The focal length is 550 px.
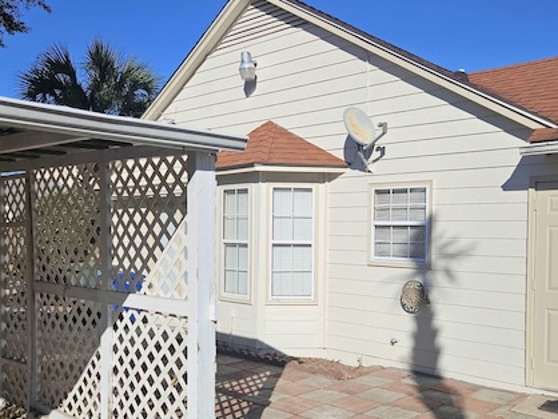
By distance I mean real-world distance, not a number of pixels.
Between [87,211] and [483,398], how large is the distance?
172 inches

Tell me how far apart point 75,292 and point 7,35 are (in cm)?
685

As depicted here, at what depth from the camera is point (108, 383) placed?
169 inches

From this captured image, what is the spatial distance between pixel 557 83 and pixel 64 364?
6.56m

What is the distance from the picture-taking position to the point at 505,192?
234 inches

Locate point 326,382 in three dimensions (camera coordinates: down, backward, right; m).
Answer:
(2.06, -6.44, 0.57)

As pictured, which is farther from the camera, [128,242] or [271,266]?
[271,266]

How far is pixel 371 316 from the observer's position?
7.27 m

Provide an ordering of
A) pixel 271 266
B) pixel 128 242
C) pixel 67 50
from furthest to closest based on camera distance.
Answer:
pixel 67 50 → pixel 271 266 → pixel 128 242

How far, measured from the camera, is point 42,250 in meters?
5.04

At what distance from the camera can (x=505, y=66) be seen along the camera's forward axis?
8.91 meters

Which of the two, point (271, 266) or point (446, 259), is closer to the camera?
point (446, 259)

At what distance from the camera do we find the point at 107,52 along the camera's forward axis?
13698 millimetres

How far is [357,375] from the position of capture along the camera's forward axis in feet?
22.1

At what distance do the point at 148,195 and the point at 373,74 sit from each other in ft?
14.3

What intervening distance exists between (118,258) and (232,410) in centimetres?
204

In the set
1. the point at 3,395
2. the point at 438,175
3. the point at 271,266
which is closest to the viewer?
the point at 3,395

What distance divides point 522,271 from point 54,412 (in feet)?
15.8

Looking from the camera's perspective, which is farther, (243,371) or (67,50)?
(67,50)

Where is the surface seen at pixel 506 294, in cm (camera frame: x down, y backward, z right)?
(94, -590, 254)

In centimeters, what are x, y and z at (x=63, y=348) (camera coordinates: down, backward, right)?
(120, -485, -184)

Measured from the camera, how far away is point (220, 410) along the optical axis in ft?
17.5

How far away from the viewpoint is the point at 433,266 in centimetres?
659
